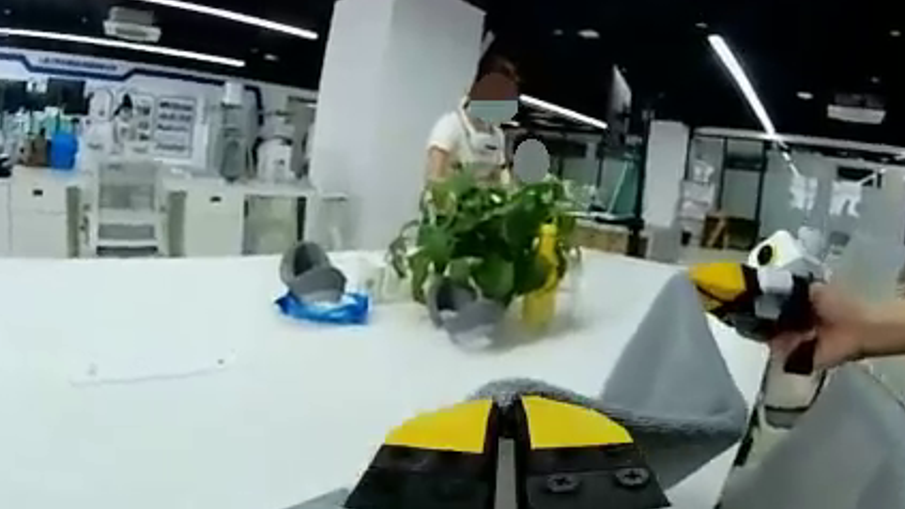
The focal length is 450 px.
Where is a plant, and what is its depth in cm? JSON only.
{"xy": [476, 234], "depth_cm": 84.4}
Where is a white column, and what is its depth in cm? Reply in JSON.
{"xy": [403, 45], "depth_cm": 347.9}
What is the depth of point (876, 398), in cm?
23.8
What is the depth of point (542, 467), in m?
0.070
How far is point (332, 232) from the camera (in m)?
3.285
